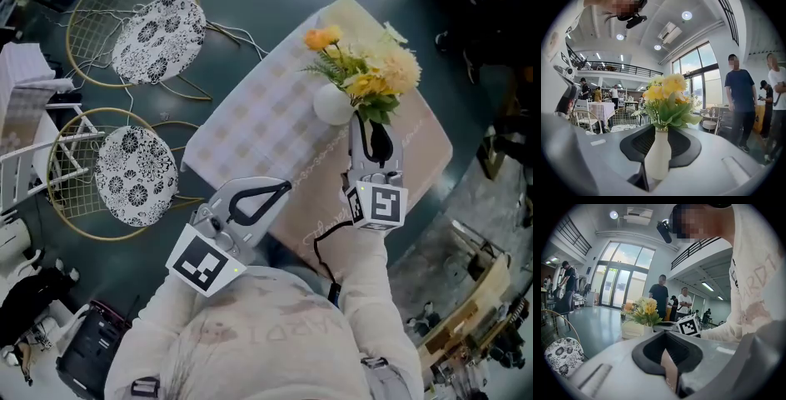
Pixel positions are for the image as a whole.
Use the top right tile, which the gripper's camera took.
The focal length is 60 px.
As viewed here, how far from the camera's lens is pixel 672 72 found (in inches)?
183.30

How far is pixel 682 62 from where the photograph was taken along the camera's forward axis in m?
3.92

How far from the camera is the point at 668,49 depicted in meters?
4.07

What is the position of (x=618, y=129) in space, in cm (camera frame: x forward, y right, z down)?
(59.9, -59.6, 44.5)

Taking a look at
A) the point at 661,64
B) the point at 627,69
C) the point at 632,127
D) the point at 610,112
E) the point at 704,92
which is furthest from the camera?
the point at 661,64

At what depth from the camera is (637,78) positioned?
162.88 inches

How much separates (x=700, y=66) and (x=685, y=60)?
1424mm

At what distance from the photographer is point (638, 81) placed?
446.2 cm

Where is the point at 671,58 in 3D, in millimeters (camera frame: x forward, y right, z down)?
(4401, 679, -3208)

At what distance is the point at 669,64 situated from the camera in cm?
470.7

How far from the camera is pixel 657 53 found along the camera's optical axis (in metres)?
5.04

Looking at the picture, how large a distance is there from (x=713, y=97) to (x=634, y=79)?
201.23 inches

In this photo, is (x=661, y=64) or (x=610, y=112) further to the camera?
(x=661, y=64)

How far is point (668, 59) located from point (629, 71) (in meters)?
3.32

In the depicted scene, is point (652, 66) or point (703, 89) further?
point (652, 66)

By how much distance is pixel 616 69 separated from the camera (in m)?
3.51

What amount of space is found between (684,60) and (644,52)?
3.71m
